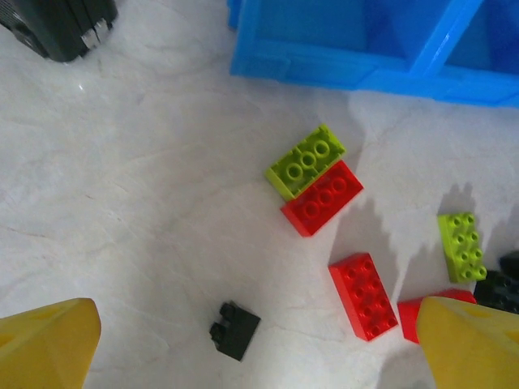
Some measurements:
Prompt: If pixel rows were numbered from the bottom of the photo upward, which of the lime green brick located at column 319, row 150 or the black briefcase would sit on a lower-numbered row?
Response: The lime green brick.

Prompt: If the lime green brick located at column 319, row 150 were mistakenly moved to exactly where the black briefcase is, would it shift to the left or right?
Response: Left.

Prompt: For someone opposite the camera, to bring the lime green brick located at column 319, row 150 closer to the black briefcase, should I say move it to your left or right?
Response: Right.

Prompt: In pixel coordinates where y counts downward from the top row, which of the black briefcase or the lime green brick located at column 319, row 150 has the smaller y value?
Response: The black briefcase.

